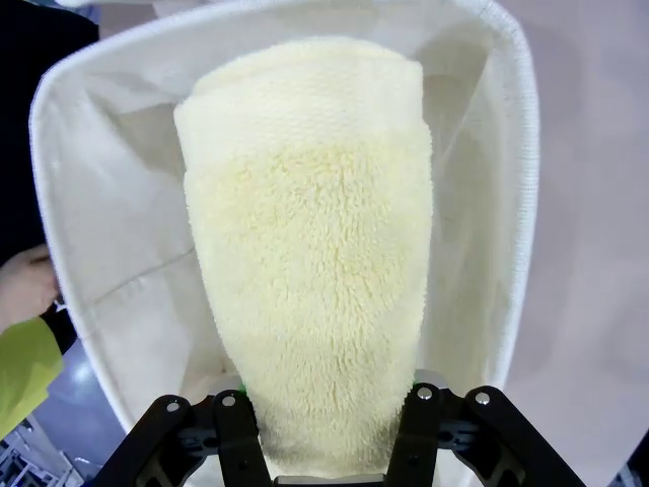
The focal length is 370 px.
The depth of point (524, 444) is 76 millimeters.
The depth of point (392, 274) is 91 millimeters.
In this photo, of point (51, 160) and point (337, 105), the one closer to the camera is point (337, 105).
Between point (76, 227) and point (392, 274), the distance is 171 millimeters.
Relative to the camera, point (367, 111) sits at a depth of 78 millimeters.
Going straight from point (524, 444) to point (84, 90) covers 223 millimeters.
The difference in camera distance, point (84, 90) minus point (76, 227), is -26 millimeters.
